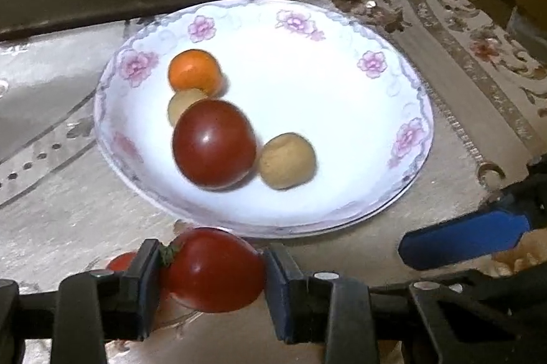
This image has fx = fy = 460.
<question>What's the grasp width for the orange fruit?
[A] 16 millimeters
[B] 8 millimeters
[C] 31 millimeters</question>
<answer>C</answer>
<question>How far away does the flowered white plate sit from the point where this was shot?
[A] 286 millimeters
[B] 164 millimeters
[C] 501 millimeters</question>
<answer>A</answer>
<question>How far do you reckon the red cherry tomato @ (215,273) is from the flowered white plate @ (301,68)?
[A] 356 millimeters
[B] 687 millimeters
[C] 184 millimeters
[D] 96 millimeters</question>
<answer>C</answer>
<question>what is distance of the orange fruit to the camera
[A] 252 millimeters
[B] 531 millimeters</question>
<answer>A</answer>
